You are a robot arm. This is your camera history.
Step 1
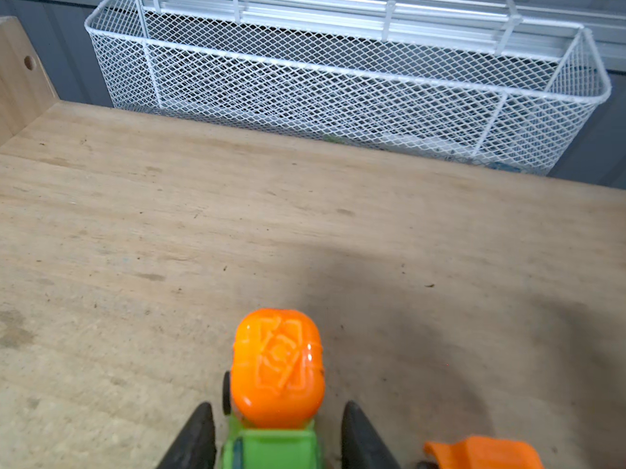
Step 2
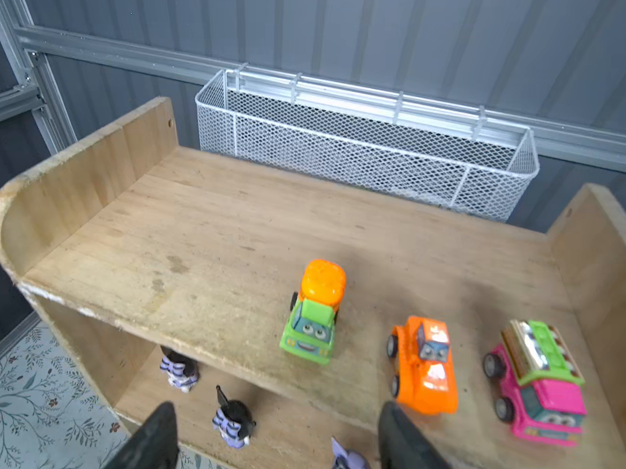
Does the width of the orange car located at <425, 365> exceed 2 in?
no
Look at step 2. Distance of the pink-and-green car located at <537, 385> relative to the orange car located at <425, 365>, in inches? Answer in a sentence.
The orange car located at <425, 365> and the pink-and-green car located at <537, 385> are 2.1 in apart.
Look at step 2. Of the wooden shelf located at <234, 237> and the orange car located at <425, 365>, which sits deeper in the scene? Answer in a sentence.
Comparing the wooden shelf located at <234, 237> with the orange car located at <425, 365>, the object at greater depth is the wooden shelf.
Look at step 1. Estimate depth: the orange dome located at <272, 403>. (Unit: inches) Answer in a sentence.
The depth of the orange dome located at <272, 403> is 3.1 in.
